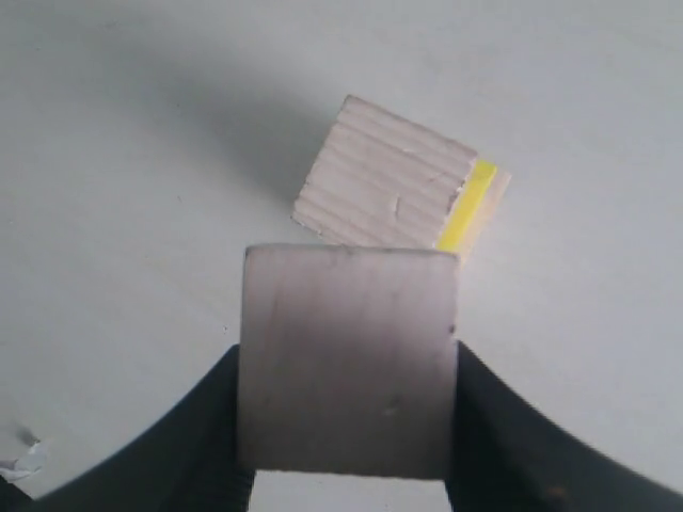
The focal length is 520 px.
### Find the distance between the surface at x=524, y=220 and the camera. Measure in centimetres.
35.2 centimetres.

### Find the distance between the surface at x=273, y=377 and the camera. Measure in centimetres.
9.9 centimetres.

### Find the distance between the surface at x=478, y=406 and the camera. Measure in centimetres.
8.8 centimetres.

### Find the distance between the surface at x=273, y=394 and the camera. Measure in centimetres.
9.9 centimetres.

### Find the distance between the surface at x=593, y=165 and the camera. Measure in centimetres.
34.7 centimetres.

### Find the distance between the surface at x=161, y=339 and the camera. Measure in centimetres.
39.2 centimetres.

